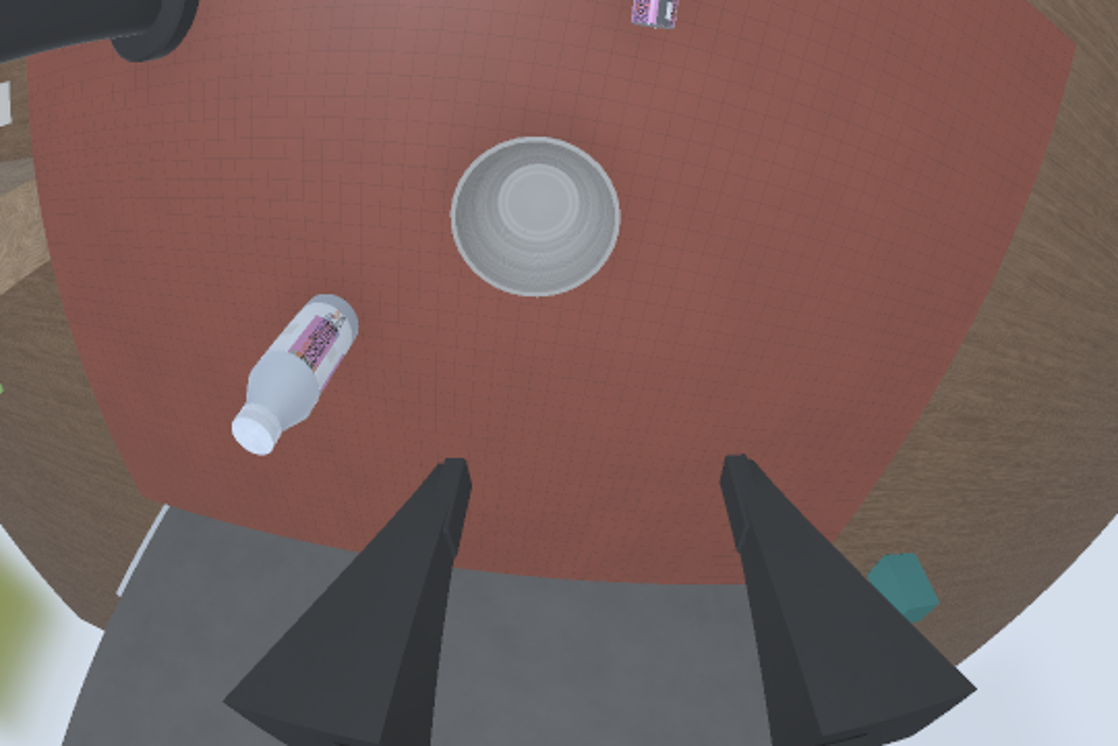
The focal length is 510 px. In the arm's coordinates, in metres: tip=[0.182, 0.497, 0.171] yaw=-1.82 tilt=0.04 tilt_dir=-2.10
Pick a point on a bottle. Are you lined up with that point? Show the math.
Bottle: pixel (295, 371)
Where the gripper would land: (580, 203)
Gap right in the picture ≈ -0.183 m
Gap up in the picture ≈ -0.066 m
Picture right, in the arm's axes = (cos(yaw), sin(yaw)) = (cos(-1.82), sin(-1.82)) = (-0.247, -0.969)
Picture up, in the arm's axes = (-sin(yaw), cos(yaw)) = (0.969, -0.247)
Move = gap right · picture right + gap up · picture up = -0.183 · (-0.247, -0.969) + (-0.066) · (0.969, -0.247) = (-0.019, 0.194) m
New position = tip + move = (0.182, 0.497) + (-0.019, 0.194) = (0.163, 0.691) m
Length of the move = √((-0.019)² + 0.194²) = 0.195 m
Lined up (within 0.02 m)? 0.195 ≥ 0.02, so no
